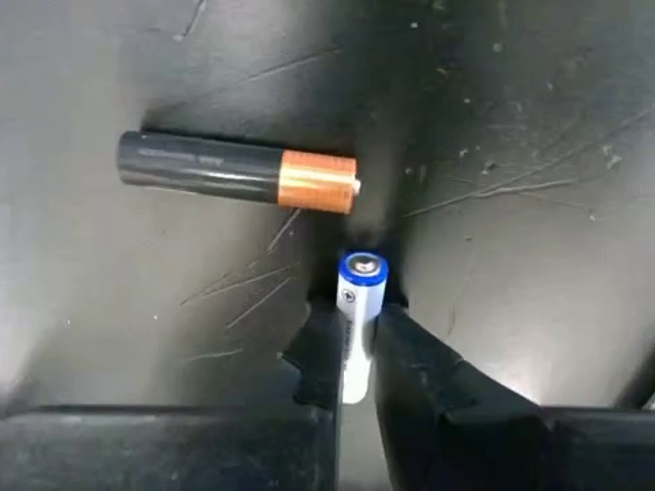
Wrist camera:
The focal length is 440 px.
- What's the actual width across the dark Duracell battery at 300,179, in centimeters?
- About 1.0 cm
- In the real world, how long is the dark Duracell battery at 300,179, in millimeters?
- About 46 mm
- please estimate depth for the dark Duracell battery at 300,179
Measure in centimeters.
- About 8.3 cm
